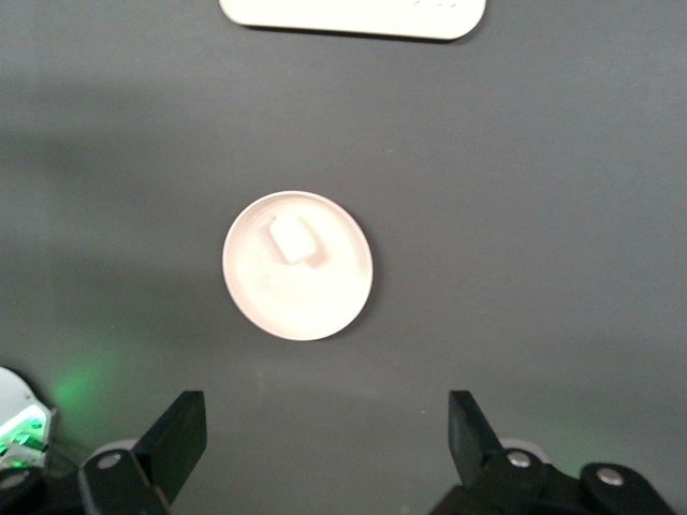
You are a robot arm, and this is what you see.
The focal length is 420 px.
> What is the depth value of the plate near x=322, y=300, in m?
About 0.554m.
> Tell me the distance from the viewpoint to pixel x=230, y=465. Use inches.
About 25.6in.
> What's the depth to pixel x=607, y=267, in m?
About 0.496m.
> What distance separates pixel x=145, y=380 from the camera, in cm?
About 63.8cm.
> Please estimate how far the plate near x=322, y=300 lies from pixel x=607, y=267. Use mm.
About 353mm.
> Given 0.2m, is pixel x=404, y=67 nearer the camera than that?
No.
